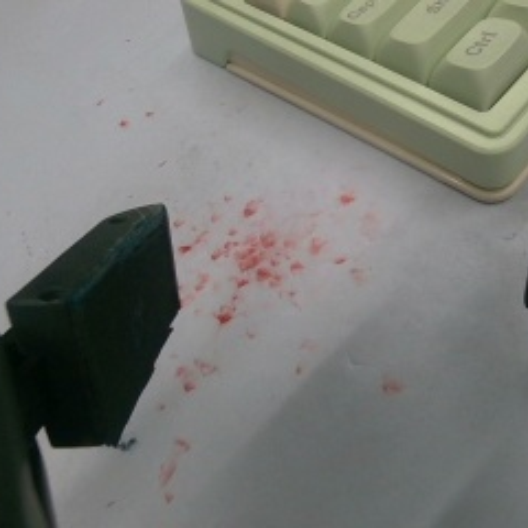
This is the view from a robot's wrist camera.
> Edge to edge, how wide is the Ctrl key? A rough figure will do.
The Ctrl key: about 1 in.
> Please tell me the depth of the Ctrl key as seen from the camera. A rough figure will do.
About 5 in.
